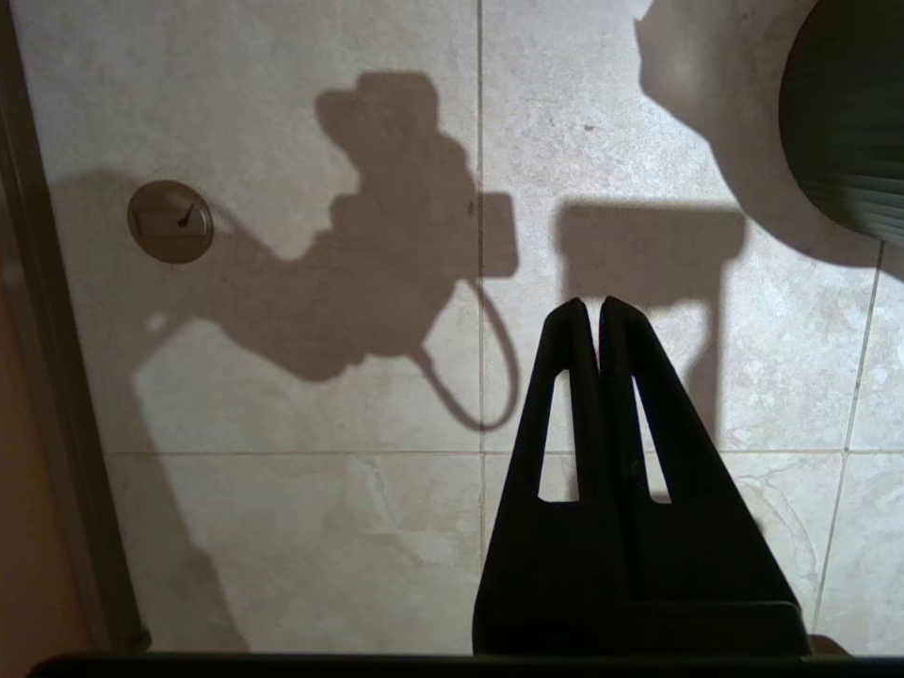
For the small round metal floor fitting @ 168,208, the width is 5.9 cm.
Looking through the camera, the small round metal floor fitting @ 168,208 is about 43.6 cm away.
